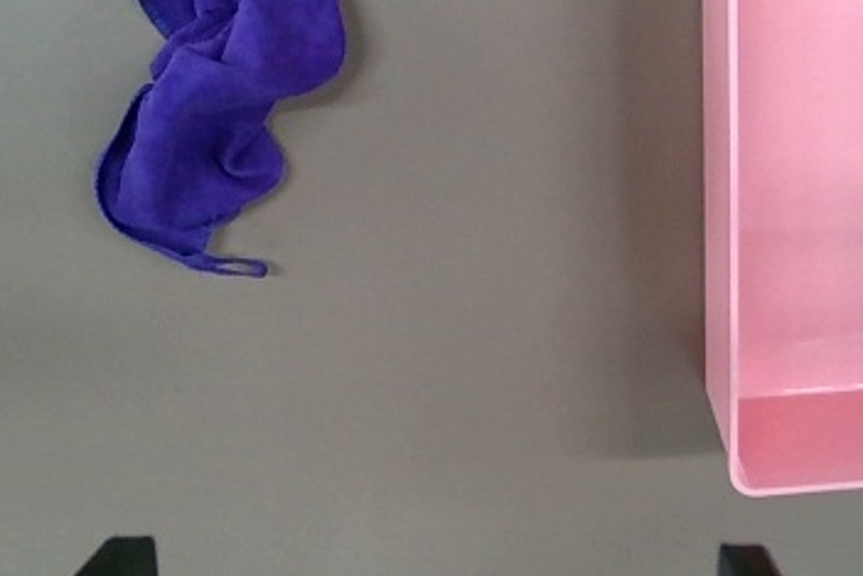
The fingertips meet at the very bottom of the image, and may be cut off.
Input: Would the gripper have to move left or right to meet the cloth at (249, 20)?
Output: For the cloth, it's left.
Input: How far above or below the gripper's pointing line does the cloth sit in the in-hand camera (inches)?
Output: That's 4.8 in up, gripper frame.
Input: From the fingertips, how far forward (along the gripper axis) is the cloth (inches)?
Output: 13.6 in forward.
